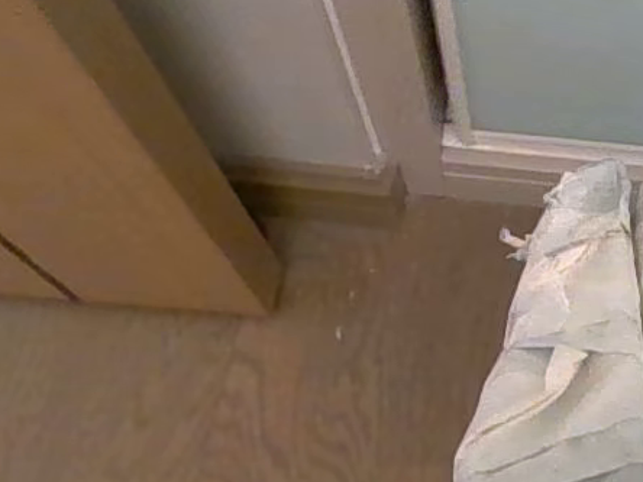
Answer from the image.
nearest to cam (the spot at x=215, y=226|the spot at x=19, y=22): the spot at x=19, y=22
the spot at x=613, y=29 camera depth: 23.2 inches
3D dist the spot at x=19, y=22 to the spot at x=455, y=201: 17.4 inches
depth at the spot at x=455, y=201: 32.1 inches
the spot at x=25, y=201 distance to camera: 25.5 inches
